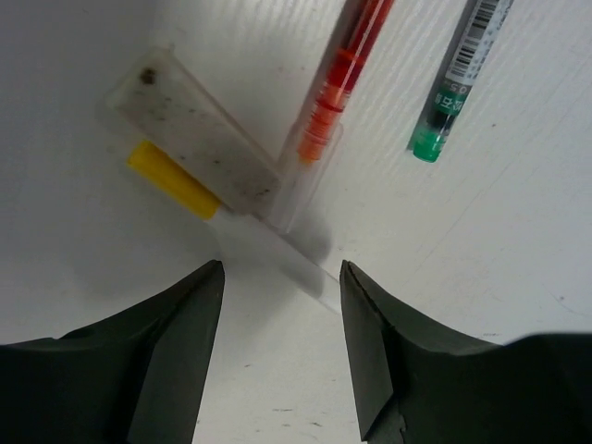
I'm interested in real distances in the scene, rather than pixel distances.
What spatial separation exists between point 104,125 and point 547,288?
260mm

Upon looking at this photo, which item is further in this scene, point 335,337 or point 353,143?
point 335,337

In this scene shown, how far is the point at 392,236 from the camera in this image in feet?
0.55

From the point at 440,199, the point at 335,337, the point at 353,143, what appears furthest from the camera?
the point at 335,337

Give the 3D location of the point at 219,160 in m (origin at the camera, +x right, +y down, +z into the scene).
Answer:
(-0.024, -0.021, 0.111)

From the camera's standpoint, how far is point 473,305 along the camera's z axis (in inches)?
8.71

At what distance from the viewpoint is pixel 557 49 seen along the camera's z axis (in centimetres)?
12.8

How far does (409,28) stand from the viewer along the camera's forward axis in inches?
4.38

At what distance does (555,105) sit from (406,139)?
6.4 cm

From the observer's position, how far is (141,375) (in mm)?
70

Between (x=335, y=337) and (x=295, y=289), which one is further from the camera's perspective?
(x=335, y=337)

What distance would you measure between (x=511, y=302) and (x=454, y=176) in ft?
0.42

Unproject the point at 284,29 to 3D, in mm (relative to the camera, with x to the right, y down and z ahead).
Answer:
(-3, -57, 103)

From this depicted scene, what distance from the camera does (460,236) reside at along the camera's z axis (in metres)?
0.18

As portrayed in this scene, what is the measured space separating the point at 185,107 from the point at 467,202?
128mm

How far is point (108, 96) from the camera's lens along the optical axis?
0.10 metres

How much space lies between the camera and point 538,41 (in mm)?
124

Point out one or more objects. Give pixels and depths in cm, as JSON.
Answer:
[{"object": "red pen", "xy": [344, 65], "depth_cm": 10.7}, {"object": "table", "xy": [481, 240], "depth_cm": 18.4}, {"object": "yellow-ended marker", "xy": [174, 178], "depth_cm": 11.4}]
